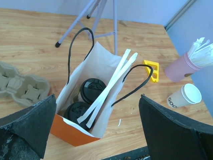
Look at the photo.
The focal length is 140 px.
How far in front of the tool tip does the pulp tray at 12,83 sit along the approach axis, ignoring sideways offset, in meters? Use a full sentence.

Along the gripper's pointing direction, the pulp tray at 12,83 lies ahead of the fingertips by 0.193 m.

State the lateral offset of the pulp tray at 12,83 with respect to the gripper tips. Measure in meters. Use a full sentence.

Measured left/right from the fingertips, the pulp tray at 12,83 sits 0.270 m to the left.

